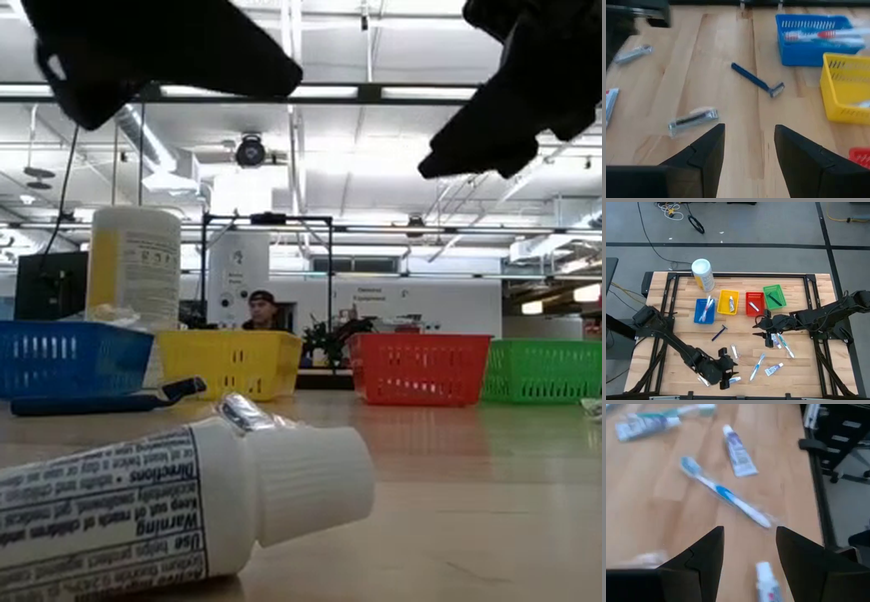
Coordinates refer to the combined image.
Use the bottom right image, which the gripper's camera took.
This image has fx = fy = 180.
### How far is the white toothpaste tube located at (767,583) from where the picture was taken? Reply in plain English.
The white toothpaste tube located at (767,583) sits 186 mm from the camera.

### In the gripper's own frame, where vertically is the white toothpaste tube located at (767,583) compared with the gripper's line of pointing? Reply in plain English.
The tool-frame vertical offset from the gripper line to the white toothpaste tube located at (767,583) comes out to 86 mm down.

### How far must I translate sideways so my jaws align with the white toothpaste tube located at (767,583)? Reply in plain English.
The side offset from the fingertips to the white toothpaste tube located at (767,583) works out to 23 mm to the right.

